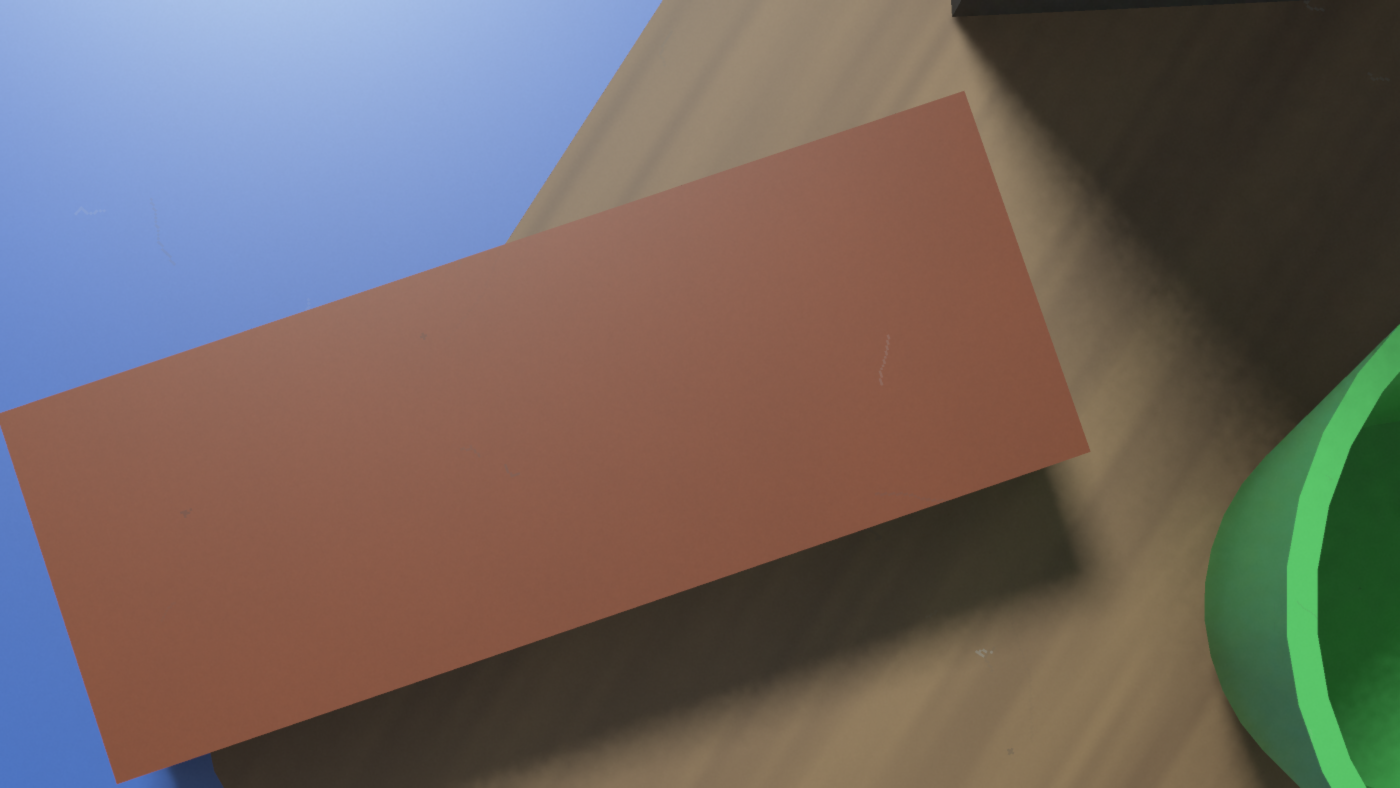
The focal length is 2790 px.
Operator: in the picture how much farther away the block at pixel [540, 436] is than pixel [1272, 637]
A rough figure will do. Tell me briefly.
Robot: About 45 millimetres further away.
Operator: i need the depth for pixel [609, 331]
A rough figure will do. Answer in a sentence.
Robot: I'd say 331 millimetres.
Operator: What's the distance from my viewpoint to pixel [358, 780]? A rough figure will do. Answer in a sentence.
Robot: It's 362 millimetres away.
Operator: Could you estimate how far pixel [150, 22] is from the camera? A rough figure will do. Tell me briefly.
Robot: About 369 millimetres from the camera.
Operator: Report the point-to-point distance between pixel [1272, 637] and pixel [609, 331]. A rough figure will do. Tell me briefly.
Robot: roughly 89 millimetres
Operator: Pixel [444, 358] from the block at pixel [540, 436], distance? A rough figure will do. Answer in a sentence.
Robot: It comes to 15 millimetres.
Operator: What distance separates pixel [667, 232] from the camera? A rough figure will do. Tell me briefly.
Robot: 332 millimetres from the camera.
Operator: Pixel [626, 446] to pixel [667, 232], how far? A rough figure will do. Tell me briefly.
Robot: Somewhere around 26 millimetres.
